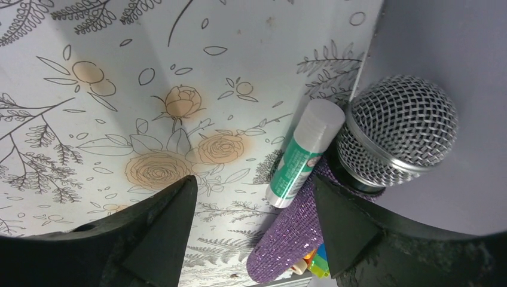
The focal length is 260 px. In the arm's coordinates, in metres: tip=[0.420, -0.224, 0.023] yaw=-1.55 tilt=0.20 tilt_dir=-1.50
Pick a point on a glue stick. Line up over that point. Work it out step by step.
Glue stick: pixel (302, 155)
Where the gripper would land: (249, 155)
Offset right in the picture ≈ 0.027 m
Offset up in the picture ≈ 0.014 m
Picture right, in the arm's axes = (cos(yaw), sin(yaw)) = (cos(-1.55), sin(-1.55)) = (0.021, -1.000)
Picture up, in the arm's axes = (-sin(yaw), cos(yaw)) = (1.000, 0.021)
Move = offset right · picture right + offset up · picture up = 0.027 · (0.021, -1.000) + 0.014 · (1.000, 0.021) = (0.015, -0.027) m
Goal = tip + move = (0.420, -0.224) + (0.015, -0.027) = (0.435, -0.251) m
Distance to move = √(0.015² + (-0.027)²) = 0.031 m
Already lined up (within 0.02 m)? 0.031 ≥ 0.02, so no
